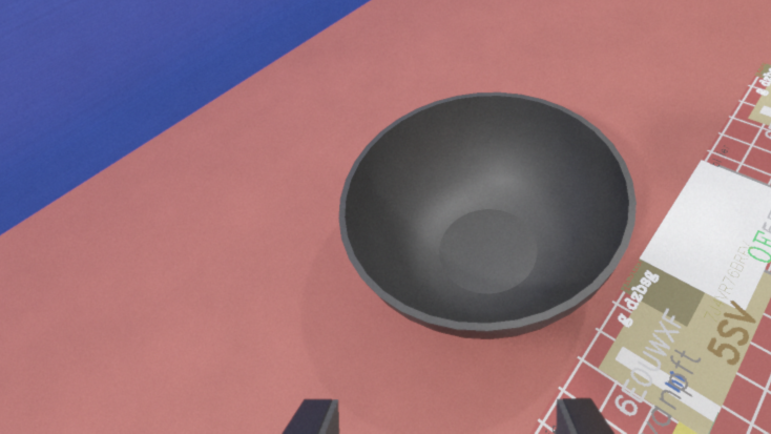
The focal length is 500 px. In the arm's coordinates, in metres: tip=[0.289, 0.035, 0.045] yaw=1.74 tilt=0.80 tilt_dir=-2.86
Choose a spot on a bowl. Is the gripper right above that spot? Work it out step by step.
Bowl: pixel (487, 213)
Going straight down, the gripper lands: below the picture
Offset right in the picture ≈ 0.014 m
Offset up in the picture ≈ 0.134 m
Picture right, in the arm's axes = (cos(yaw), sin(yaw)) = (cos(1.74), sin(1.74)) = (-0.168, 0.986)
Picture up, in the arm's axes = (-sin(yaw), cos(yaw)) = (-0.986, -0.168)
Move = offset right · picture right + offset up · picture up = 0.014 · (-0.168, 0.986) + 0.134 · (-0.986, -0.168) = (-0.134, -0.009) m
New position = tip + move = (0.289, 0.035) + (-0.134, -0.009) = (0.155, 0.026) m
Length of the move = √((-0.134)² + (-0.009)²) = 0.134 m
Lined up (within 0.02 m)? 0.134 ≥ 0.02, so no
